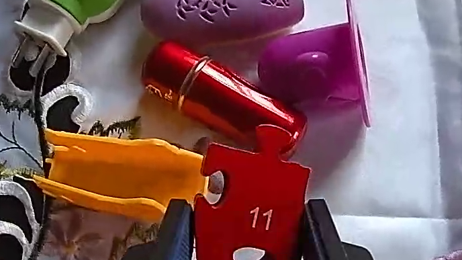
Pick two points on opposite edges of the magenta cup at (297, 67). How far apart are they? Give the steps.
True size ≈ 4.5 cm
Edge pixels: (258, 73), (364, 58)
Size in pixels = √((364 − 258)² + (73 − 58)²) = 107 px
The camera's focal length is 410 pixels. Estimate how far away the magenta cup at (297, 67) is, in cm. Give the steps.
Depth = focal length × true size ÷ size in pixels = 410 × 4.5 ÷ 107 = 17.2 cm
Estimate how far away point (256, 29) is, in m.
0.18
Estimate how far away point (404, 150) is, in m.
0.18
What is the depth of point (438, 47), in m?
0.20
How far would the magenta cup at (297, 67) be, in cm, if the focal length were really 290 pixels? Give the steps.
Depth = focal length × true size ÷ size in pixels = 290 × 4.5 ÷ 107 = 12.2 cm
